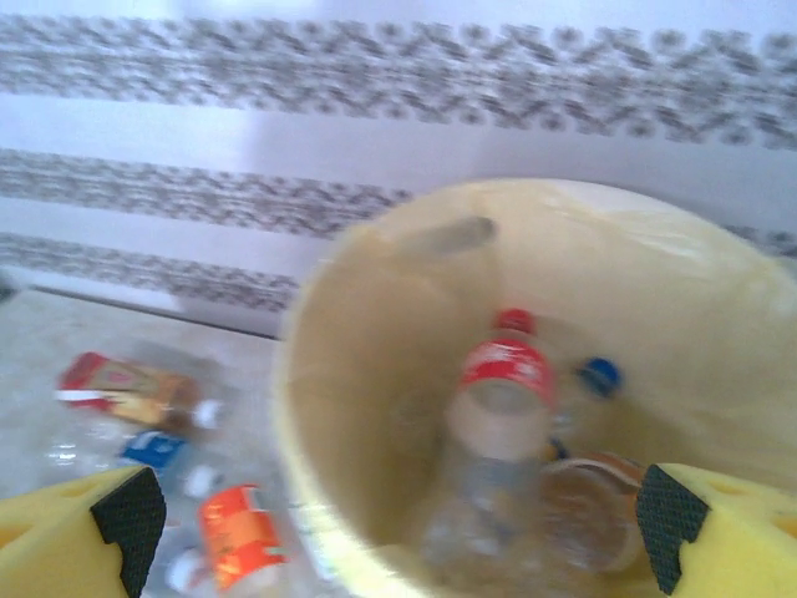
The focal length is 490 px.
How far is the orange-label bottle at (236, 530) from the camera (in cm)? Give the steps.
Real size ≈ 7.4 cm
Endpoints: (222, 492), (251, 571)
Size in the image = √((251 − 222)² + (571 − 492)²) = 84 px
Depth = focal length × real size ÷ size in the image = 490 × 7.4 ÷ 84 = 43.2 cm
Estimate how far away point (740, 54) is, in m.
0.292
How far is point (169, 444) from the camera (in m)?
0.484
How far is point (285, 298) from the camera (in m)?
0.590
